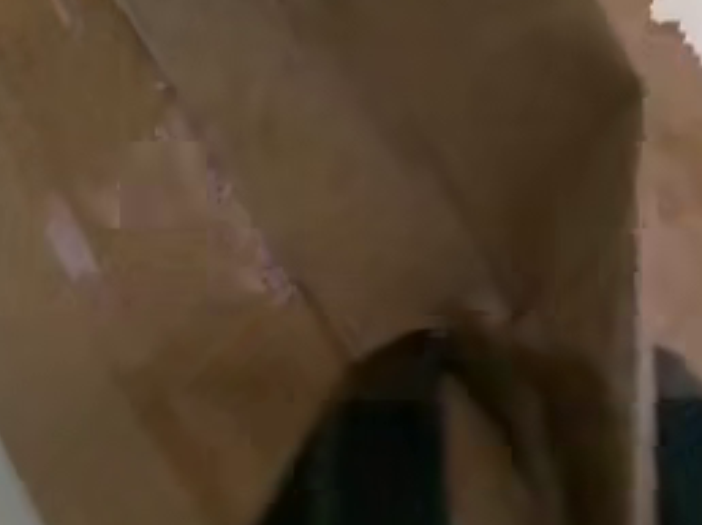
How far into the scene is pixel (140,104), counting from the camera? Use inches. Roughly is fine. Return JSON. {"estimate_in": 5}
How much distance separates the camera from the paper bag near (278,31)? Use inches. Roughly is fine. Return JSON. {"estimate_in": 4}
I need to know: is pixel (36,297) over 2 inches from the camera? Return JSON. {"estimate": true}
